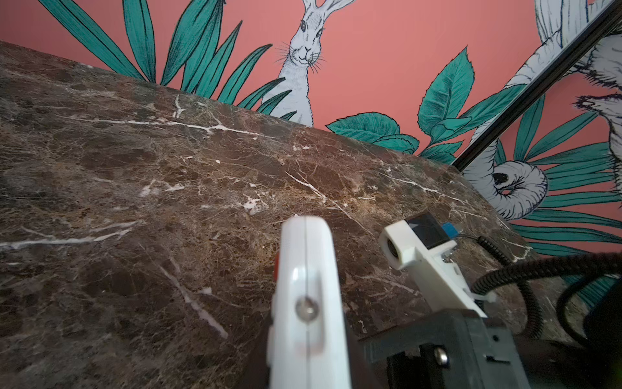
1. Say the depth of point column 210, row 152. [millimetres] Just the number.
323
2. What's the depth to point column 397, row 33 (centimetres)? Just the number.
46.4
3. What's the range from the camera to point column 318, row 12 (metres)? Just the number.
0.407
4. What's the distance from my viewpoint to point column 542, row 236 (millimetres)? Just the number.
589
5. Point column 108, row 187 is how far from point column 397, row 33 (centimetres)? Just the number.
56.0
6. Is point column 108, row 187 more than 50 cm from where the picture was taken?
No
